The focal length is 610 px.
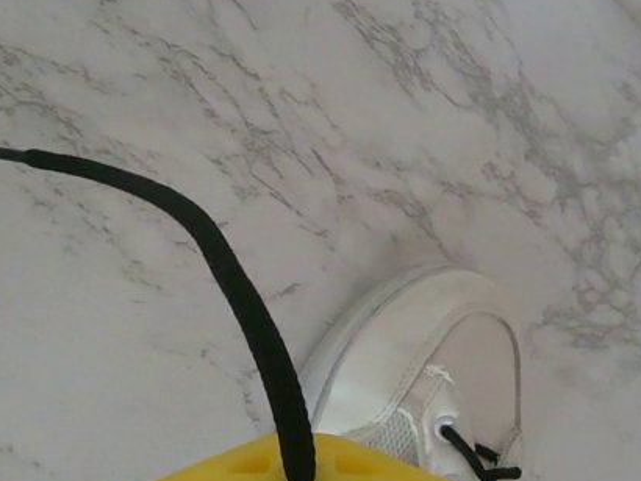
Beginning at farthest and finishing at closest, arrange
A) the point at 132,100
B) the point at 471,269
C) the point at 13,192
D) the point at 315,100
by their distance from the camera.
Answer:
the point at 471,269 > the point at 315,100 > the point at 132,100 > the point at 13,192

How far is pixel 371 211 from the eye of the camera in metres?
0.282

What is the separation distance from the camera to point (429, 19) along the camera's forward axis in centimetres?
33.2

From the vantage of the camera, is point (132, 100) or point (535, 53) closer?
point (132, 100)

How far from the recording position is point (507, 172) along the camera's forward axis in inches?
13.73

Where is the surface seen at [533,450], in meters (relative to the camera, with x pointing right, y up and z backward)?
(0.112, -0.111, -0.320)

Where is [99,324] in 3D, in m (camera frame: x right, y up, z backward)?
(-0.074, -0.028, -0.199)

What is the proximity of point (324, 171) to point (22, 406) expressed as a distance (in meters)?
0.152

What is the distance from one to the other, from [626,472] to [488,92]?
24.1 cm

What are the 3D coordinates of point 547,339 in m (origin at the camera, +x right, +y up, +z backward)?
(0.127, -0.056, -0.344)

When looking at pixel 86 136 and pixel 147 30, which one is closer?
pixel 86 136

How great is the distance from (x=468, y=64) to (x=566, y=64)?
101 millimetres

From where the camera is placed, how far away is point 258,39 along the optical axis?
26.2cm

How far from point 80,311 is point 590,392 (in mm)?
295

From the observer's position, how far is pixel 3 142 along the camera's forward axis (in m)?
0.193

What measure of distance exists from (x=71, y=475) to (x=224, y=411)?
0.187ft

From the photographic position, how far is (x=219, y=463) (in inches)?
3.11

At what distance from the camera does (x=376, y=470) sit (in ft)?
0.252

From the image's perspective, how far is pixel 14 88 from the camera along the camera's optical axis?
198 millimetres

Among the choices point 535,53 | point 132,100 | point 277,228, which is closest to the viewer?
point 132,100

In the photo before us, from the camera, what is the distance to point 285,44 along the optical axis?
0.270 meters

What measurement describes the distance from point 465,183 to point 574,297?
0.107m
